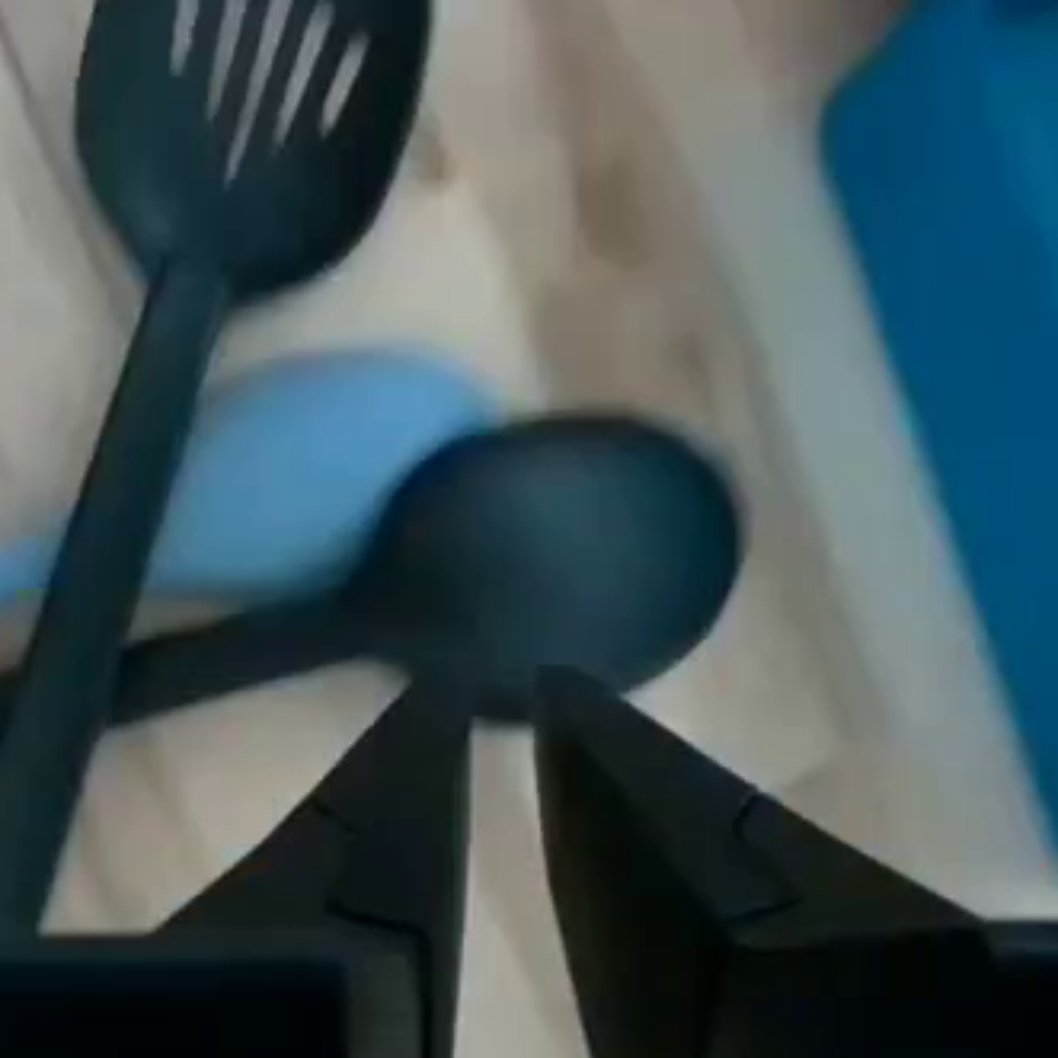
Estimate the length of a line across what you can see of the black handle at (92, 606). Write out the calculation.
True span ≈ 1.7 cm
Opposite edges: (48, 592), (130, 619)
Span in pixels = √((130 − 48)² + (619 − 592)²) = 86 px
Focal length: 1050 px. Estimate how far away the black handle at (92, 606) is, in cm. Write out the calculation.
Depth = focal length × true span ÷ span in pixels = 1050 × 1.7 ÷ 86 = 20.8 cm
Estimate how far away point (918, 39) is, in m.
0.225
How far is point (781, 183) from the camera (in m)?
0.269
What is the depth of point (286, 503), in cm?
22.9
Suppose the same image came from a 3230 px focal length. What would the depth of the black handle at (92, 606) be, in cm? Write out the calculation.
Depth = focal length × true span ÷ span in pixels = 3230 × 1.7 ÷ 86 = 63.8 cm
